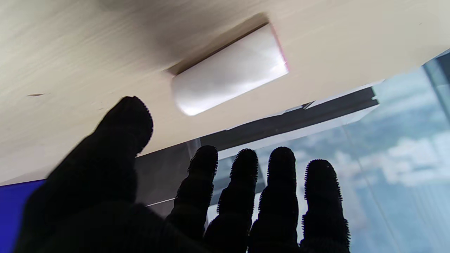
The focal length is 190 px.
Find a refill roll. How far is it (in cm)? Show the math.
Pixel: (230, 72)
Endpoints: (174, 100), (279, 47)
Size in the image = sqrt((279 - 174)**2 + (100 - 47)**2) = 118 px
Physical size ~ 10.1 cm
Distance from the camera = focal length * physical size / size in the image = 190 * 10.1 / 118 = 16.3 cm
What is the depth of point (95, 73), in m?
0.160
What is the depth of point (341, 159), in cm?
53.7
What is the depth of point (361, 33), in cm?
21.5
